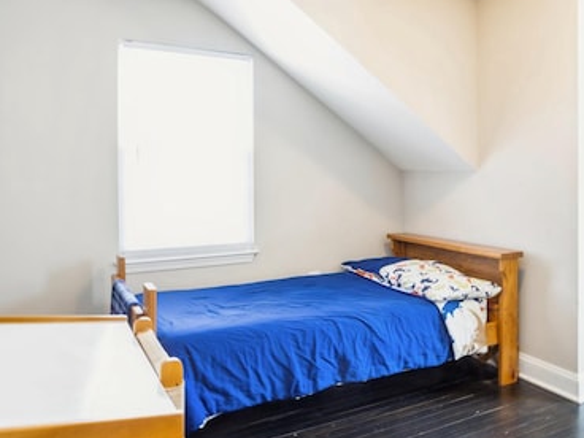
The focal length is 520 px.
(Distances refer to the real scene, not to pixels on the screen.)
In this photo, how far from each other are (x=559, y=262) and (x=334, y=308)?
1277 mm

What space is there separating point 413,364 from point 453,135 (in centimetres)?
141

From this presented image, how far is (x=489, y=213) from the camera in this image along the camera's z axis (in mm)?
3214

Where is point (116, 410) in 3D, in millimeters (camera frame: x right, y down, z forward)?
(-391, 429, 1232)

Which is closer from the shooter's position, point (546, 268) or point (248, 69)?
point (546, 268)

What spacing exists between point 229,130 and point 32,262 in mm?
1393

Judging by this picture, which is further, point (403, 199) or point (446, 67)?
point (403, 199)

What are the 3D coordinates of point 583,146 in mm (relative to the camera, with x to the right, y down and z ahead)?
(1576, -390, 2676)

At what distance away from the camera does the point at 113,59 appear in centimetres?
309

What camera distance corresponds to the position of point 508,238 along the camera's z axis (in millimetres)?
3096

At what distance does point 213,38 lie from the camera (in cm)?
333

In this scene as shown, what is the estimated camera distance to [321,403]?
2867 mm

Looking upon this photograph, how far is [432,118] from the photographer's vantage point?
3.10 m

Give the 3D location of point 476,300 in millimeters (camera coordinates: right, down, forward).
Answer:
(1081, 473, 2983)

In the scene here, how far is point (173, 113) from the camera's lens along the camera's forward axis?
3307 mm

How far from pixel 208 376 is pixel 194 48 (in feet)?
6.62

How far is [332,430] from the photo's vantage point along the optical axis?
256 centimetres

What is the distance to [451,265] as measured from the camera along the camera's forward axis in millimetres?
3417

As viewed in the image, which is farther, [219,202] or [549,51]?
[219,202]

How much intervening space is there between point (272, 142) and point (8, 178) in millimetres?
1559

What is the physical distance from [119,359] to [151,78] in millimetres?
2134
